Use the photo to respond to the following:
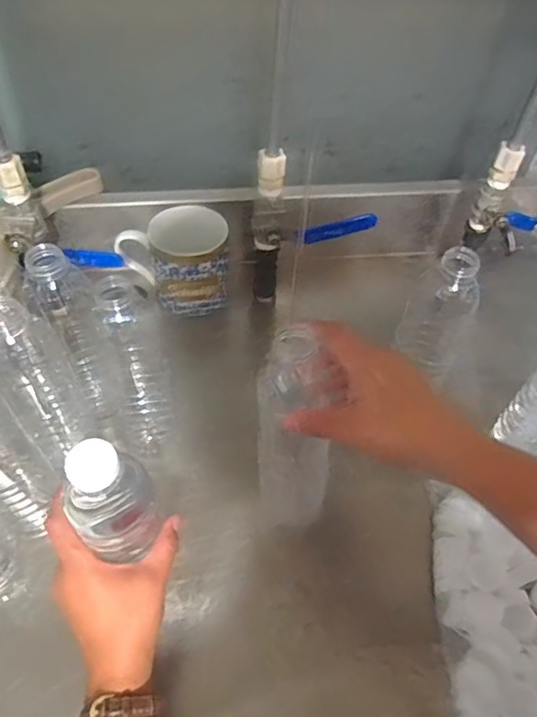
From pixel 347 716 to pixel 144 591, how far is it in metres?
0.196

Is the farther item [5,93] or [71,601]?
[5,93]

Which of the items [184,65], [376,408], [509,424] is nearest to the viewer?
[376,408]

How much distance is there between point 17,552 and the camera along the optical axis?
502mm

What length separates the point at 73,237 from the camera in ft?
2.200

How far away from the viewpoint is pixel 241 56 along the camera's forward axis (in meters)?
0.713

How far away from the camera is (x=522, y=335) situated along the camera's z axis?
77.4 centimetres

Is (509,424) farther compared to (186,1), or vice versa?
(186,1)

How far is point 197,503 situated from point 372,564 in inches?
7.17

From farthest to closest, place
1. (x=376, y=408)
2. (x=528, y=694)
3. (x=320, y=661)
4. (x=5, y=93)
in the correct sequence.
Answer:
1. (x=5, y=93)
2. (x=320, y=661)
3. (x=528, y=694)
4. (x=376, y=408)

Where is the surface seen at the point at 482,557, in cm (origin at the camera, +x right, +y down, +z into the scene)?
(18.8, 17.5, 48.9)

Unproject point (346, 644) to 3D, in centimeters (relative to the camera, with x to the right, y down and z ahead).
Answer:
(6.7, 24.3, 47.5)

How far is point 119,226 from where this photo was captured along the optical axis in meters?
0.661

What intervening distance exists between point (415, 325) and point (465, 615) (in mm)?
261

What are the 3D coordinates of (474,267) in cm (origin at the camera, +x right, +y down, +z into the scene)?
(17.5, -7.7, 47.4)

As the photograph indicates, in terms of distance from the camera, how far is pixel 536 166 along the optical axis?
0.709 metres

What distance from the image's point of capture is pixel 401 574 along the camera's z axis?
21.28 inches

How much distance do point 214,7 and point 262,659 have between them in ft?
2.383

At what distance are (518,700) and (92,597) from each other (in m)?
0.327

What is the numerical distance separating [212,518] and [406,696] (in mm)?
219

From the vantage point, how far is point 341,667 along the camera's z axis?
0.463 meters

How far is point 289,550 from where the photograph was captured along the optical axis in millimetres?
517
